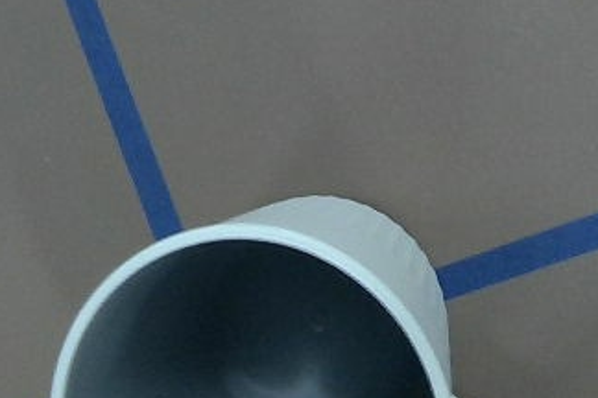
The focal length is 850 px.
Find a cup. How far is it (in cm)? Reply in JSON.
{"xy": [253, 373], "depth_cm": 25.3}
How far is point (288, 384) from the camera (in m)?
0.252
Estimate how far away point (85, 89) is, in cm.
27.3
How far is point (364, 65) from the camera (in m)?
0.259
